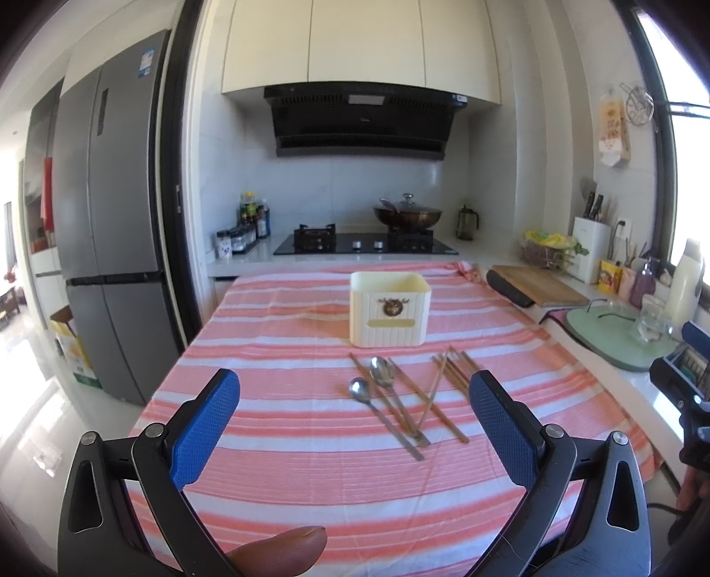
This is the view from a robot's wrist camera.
Measured across, the cream ribbed square container at (x=388, y=303) comes to 0.158 m.
Comparing how far the small steel spoon at (x=358, y=385) and the pink-and-white striped cloth at (x=301, y=453) are from the camera, the farther is the small steel spoon.
The camera is separated from the cream ribbed square container at (x=388, y=303) by 0.525 m.
